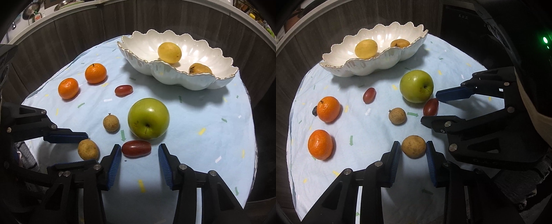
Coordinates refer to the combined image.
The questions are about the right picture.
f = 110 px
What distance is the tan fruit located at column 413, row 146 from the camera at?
10.5cm.
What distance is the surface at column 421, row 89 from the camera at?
13.0cm.
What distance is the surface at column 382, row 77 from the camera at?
19.2cm.
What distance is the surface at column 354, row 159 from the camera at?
11.5cm.
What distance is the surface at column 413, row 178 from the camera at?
10.6cm.
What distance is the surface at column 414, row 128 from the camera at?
13.8cm.
